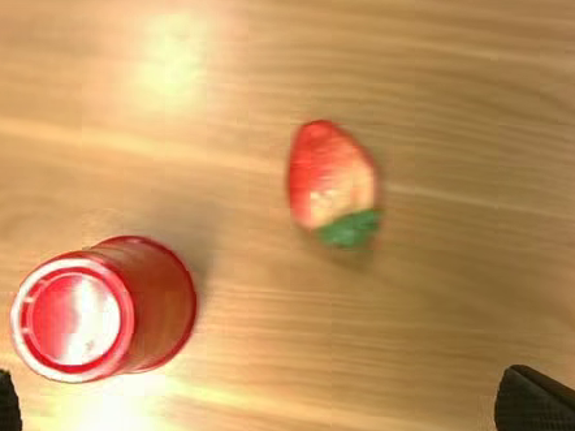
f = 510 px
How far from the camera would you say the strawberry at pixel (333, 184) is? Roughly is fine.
31 centimetres.
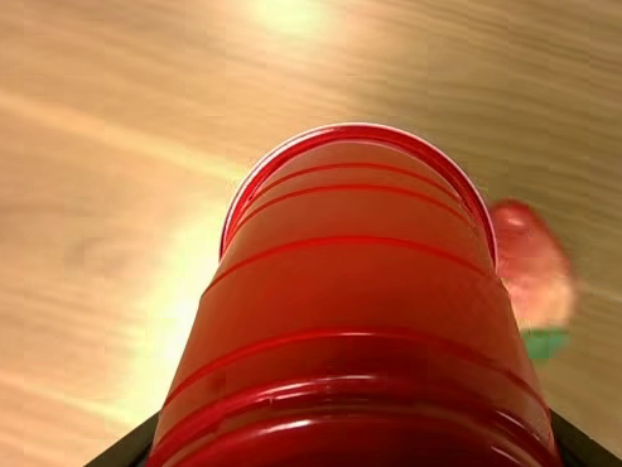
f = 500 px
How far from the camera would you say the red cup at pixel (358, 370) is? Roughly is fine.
6 centimetres.
